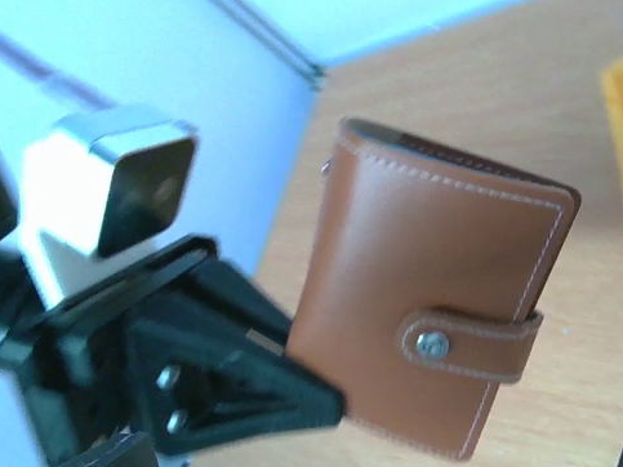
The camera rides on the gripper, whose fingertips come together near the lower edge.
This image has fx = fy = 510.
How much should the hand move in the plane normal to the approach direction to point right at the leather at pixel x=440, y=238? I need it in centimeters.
Right by 1.5 centimeters, up by 2.1 centimeters.
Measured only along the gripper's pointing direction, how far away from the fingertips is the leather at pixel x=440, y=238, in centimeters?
6.1 centimeters.
